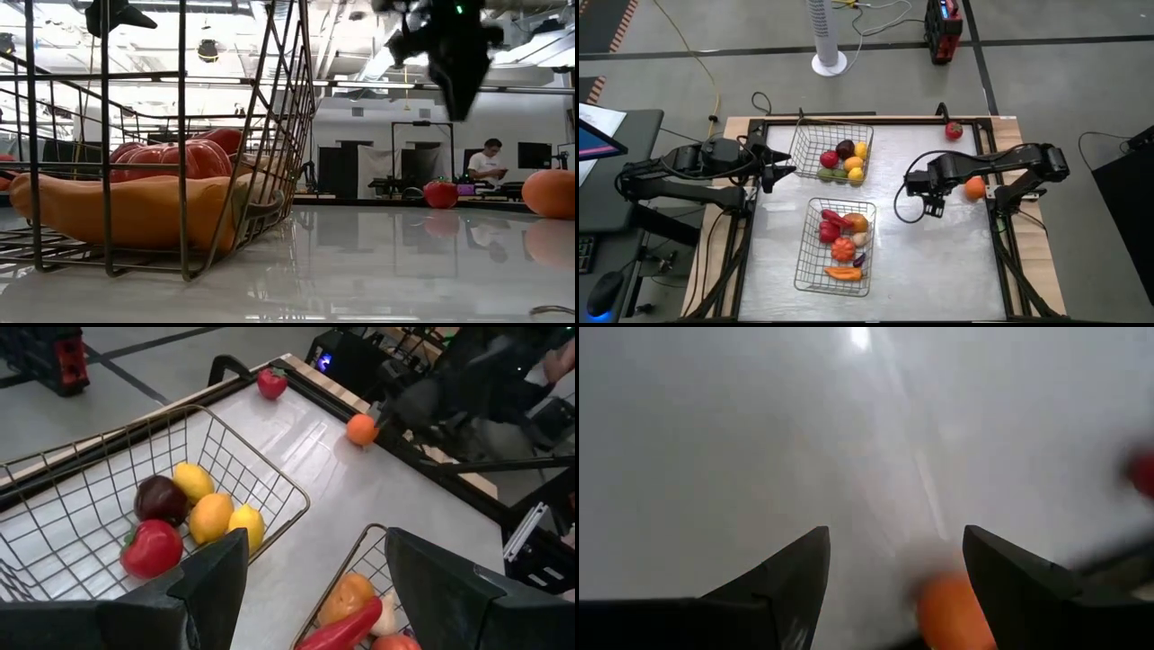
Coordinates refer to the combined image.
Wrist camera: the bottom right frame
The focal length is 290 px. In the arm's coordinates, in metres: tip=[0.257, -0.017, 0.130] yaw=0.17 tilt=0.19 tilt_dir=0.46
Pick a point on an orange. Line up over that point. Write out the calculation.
Orange: at (956, 610)
Going straight down, the gripper lands at: (849, 462)
Gap right in the image ≈ 0.090 m
Gap up in the image ≈ -0.128 m
Image right, in the arm's axes = (cos(yaw), sin(yaw)) = (cos(0.17), sin(0.17)) = (0.986, 0.169)
Image up, in the arm's axes = (-sin(yaw), cos(yaw)) = (-0.169, 0.986)
Move = gap right × image right + gap up × image up = 0.090 × (0.986, 0.169) + (-0.128) × (-0.169, 0.986) = (0.110, -0.111) m
Target = tip + move = (0.257, -0.017) + (0.110, -0.111) = (0.367, -0.128) m
Distance to move = √(0.110² + (-0.111)²) = 0.156 m
Already lined up (within 0.02 m)? 0.156 ≥ 0.02, so no
